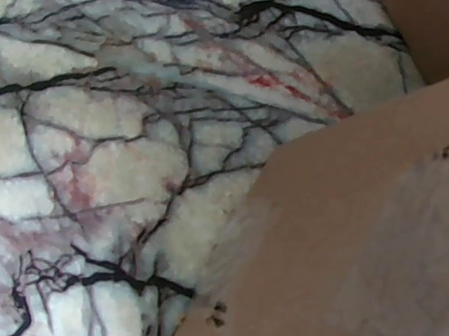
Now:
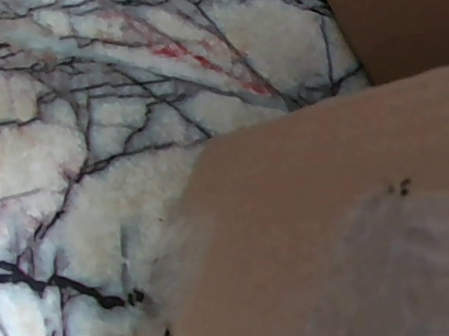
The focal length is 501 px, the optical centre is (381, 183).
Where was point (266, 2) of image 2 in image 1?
[349, 38]
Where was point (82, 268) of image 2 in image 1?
[180, 271]
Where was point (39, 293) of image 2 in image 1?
[139, 291]
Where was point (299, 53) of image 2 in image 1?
[379, 85]
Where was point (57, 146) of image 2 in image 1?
[161, 162]
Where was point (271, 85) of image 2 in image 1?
[354, 114]
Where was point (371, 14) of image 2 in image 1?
[444, 51]
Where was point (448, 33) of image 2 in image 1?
out of view
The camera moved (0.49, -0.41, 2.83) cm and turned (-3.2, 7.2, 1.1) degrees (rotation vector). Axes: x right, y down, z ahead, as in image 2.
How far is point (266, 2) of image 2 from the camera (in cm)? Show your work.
In image 1: (349, 38)
Lens distortion: too large to triangulate
Estimated depth ≈ 24.7 cm
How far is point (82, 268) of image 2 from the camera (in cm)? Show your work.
In image 1: (180, 271)
Lens distortion: too large to triangulate
Estimated depth ≈ 17.4 cm
